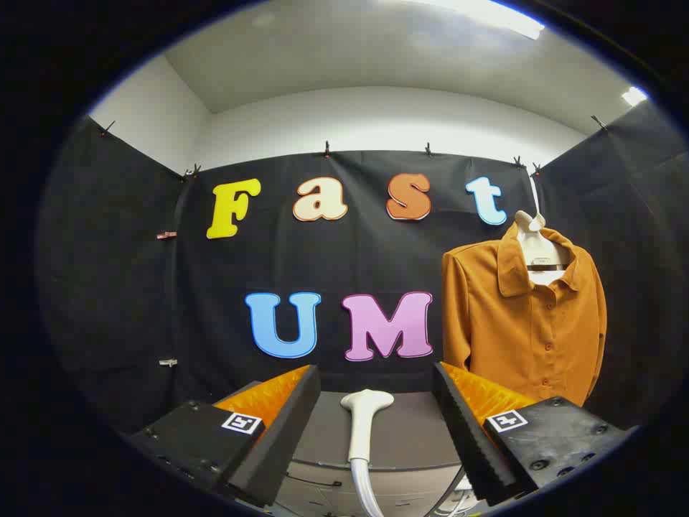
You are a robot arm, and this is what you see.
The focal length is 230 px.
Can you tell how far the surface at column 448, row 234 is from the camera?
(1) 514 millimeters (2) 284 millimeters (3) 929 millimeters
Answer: (3) 929 millimeters
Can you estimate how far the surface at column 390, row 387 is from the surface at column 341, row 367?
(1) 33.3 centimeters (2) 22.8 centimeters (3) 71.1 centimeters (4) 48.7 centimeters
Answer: (2) 22.8 centimeters
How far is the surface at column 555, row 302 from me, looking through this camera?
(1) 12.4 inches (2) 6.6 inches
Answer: (1) 12.4 inches
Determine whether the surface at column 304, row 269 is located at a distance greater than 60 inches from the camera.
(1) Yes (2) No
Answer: (2) No
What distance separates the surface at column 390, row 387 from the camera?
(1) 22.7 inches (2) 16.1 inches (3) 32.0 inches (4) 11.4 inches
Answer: (3) 32.0 inches
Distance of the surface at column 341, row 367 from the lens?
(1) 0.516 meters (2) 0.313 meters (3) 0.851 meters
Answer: (3) 0.851 meters
